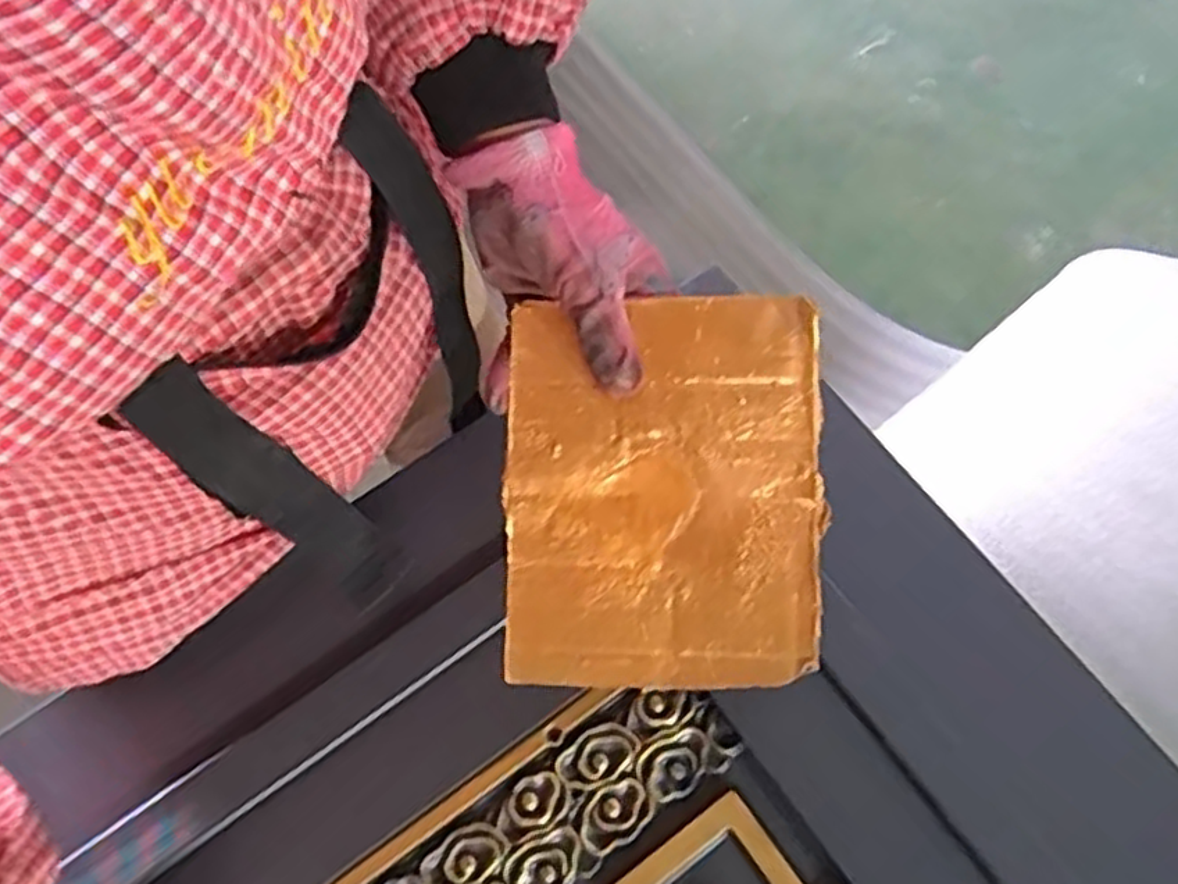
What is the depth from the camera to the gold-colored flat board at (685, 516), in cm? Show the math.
Edges: (666, 296), (666, 689)
Physical size across the view: about 17.6 cm
Apparent size = 689 - 296 = 393 px
Focal length: about 890 px
Distance from the camera = focal length * physical size / apparent size = 890 * 17.6 / 393 = 39.9 cm
